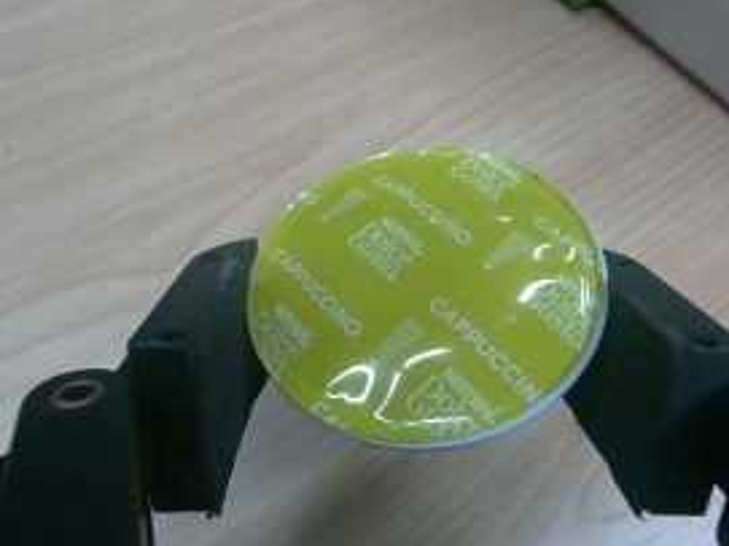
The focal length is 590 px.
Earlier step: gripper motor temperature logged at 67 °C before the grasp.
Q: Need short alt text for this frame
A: Gripper holding a coffee pod
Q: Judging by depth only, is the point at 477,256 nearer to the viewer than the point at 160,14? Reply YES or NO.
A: YES
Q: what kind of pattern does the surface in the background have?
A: It has a light wood-grain pattern.
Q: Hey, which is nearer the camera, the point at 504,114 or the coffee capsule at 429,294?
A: The coffee capsule at 429,294
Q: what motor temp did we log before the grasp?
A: The gripper motor temperature was logged at 67 °C.
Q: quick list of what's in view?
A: Coffee capsule, black gripper fingers, wood-grain surface
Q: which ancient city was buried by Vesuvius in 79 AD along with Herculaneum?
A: Pompeii was buried by that eruption.
